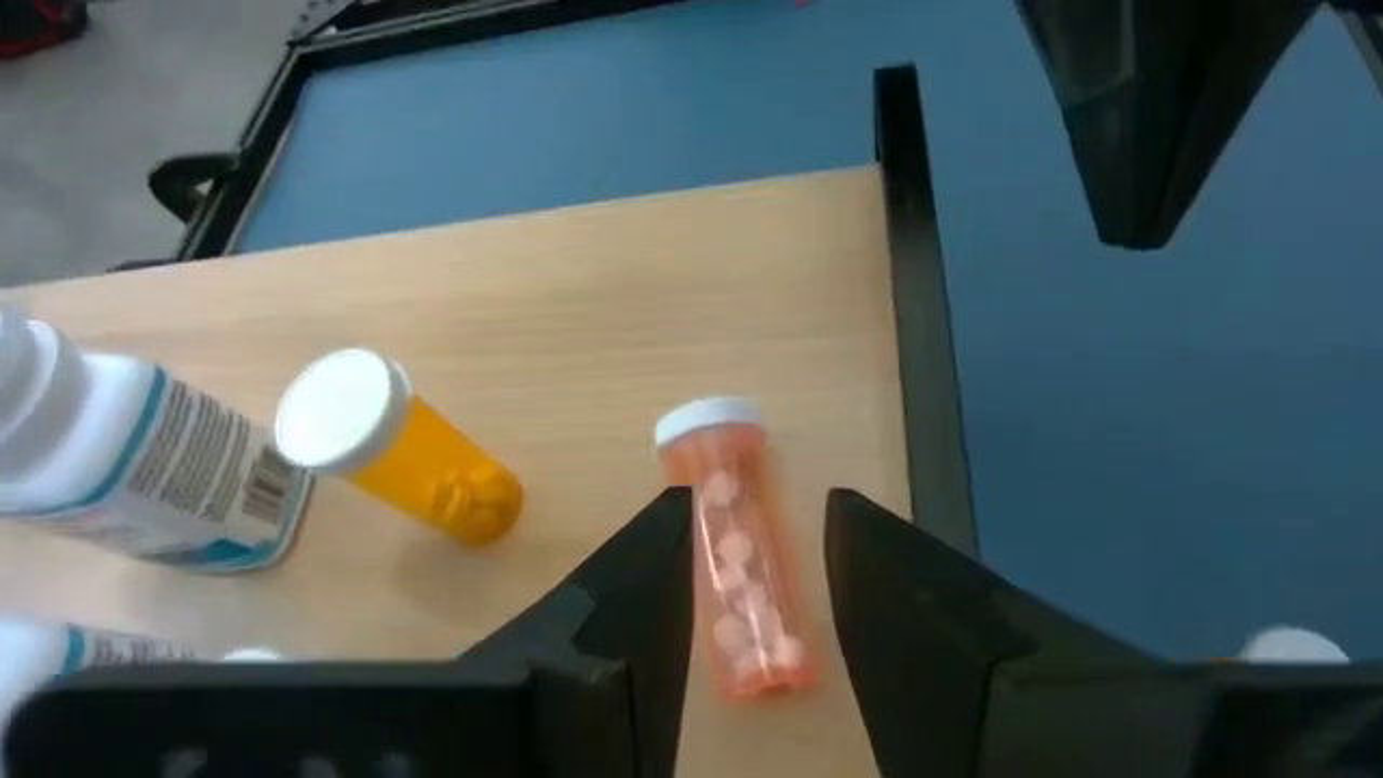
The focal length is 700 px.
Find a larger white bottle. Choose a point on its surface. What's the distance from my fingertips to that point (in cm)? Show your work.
Where the fingertips would meet: at (762, 517), depth ≈ 11.0 cm
Larger white bottle: at (141, 472), depth ≈ 14.9 cm
Ahead = object depth - fingertip depth = 14.9 - 11.0 = 3.9 cm
Right of the fingertips ≈ -13.0 cm
Down from the fingertips ≈ -0.3 cm
Total distance = √(ahead² + right² + down²) = √(3.9² + (-13.0)² + (-0.3)²) = 13.6 cm
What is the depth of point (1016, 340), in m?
0.33
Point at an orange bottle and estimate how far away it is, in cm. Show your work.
Location: (707, 433)
Opposite edges: (702, 401), (769, 691)
Span in pixels = √((769 - 702)² + (691 - 401)²) = 298 px
True span ≈ 6.3 cm
Depth = focal length × true span / span in pixels = 700 × 6.3 / 298 = 14.8 cm
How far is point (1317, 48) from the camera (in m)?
0.37
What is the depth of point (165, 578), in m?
0.19
